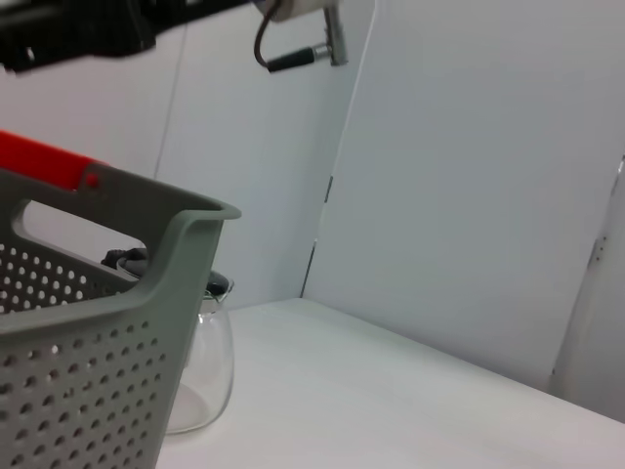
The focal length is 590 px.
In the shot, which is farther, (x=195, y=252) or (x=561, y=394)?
(x=561, y=394)

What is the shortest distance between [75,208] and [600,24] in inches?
29.46

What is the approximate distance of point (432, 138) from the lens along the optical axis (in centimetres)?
91.0

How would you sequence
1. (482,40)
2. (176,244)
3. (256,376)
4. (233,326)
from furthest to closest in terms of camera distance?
1. (482,40)
2. (233,326)
3. (256,376)
4. (176,244)

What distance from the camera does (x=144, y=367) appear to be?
10.90 inches

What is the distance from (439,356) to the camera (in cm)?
87.1

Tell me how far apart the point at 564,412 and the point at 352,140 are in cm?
49.9

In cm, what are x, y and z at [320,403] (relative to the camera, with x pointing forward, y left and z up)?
(59.2, -1.4, -16.4)

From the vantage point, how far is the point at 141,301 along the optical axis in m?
0.241

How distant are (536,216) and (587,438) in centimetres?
30.9

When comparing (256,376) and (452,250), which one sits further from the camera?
(452,250)

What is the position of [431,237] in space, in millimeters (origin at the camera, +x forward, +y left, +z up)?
(915, -192, 0)

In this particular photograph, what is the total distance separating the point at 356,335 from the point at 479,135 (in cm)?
34.6

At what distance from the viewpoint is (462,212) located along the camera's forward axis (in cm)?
89.6

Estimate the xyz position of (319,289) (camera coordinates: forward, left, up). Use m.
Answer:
(0.990, -0.023, -0.086)

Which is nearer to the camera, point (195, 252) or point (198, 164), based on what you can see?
point (195, 252)

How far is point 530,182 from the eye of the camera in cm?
85.7

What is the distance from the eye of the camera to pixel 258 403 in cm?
55.6

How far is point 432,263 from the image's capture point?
916mm

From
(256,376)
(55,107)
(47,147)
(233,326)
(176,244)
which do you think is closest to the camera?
(176,244)

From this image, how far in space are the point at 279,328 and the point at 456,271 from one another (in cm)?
29.1

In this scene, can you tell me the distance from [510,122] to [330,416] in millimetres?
526

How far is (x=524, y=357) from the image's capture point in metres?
0.869
